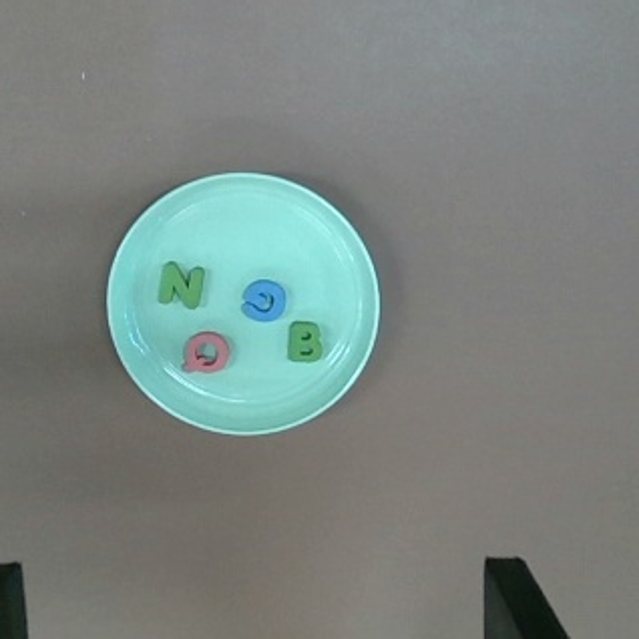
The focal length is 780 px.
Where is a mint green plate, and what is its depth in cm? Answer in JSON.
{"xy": [290, 348], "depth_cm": 59.2}
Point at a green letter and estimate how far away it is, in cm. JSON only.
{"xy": [173, 286], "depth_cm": 58.0}
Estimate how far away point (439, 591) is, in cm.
65.2
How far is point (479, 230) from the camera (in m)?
0.578
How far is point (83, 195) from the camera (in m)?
0.572
